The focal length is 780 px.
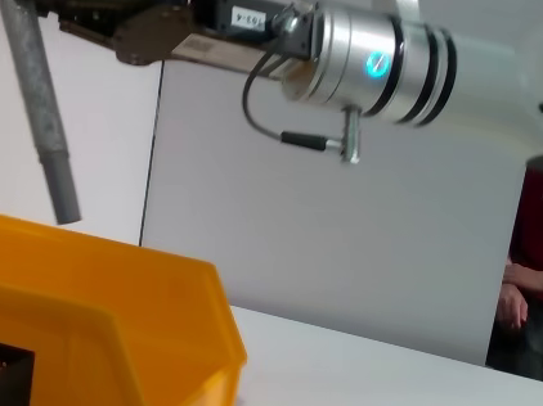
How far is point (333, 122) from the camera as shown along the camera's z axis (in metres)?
0.842

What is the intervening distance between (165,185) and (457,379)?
380 mm

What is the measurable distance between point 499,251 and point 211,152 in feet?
1.087

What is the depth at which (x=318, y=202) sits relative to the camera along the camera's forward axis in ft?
2.811

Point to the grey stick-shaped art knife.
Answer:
(40, 100)

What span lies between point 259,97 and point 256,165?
0.244ft

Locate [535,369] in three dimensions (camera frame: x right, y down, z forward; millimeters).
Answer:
(682, 431, 2002)

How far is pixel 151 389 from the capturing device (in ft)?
1.769

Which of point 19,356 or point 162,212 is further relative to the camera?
point 162,212

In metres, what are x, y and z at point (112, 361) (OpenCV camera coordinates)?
(-0.085, 0.085, 0.421)

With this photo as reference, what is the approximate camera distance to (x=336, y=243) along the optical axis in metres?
0.860

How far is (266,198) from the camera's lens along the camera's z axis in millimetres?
868

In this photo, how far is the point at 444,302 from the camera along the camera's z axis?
0.848m

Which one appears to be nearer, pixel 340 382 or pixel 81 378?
pixel 81 378

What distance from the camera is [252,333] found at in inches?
31.33

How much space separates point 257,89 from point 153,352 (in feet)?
1.252

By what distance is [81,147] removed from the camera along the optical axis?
73.4 centimetres
